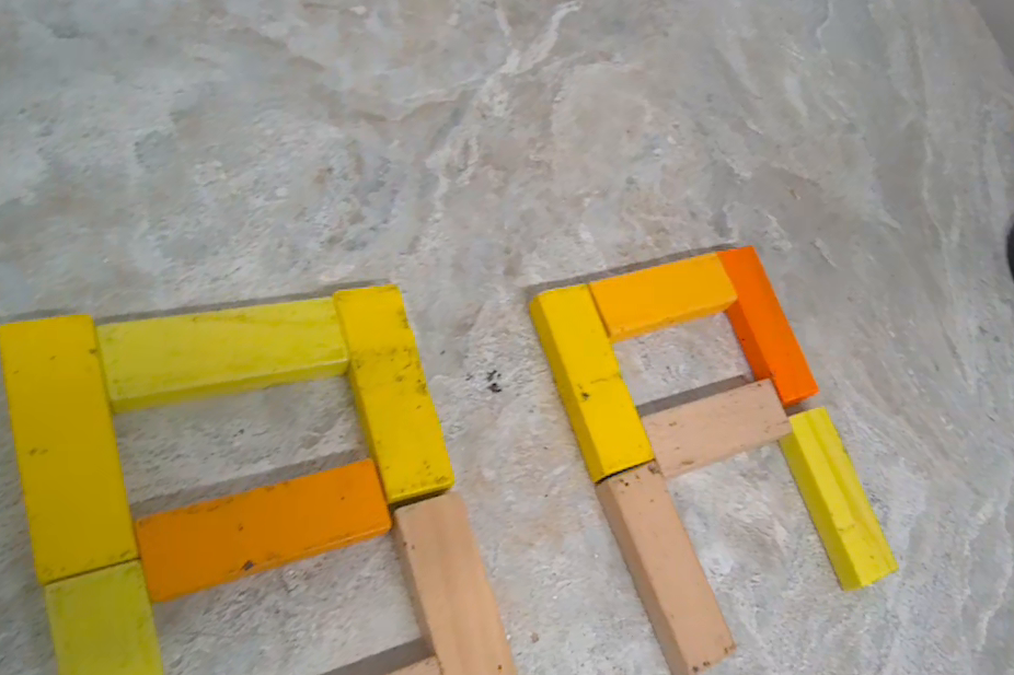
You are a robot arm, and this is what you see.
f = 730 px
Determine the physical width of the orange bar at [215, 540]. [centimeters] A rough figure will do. about 3 centimeters
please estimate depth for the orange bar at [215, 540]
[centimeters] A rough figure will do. about 26 centimeters
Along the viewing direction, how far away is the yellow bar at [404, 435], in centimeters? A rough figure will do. about 30 centimeters
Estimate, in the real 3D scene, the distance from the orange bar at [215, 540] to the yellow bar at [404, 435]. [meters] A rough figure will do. about 0.08 meters
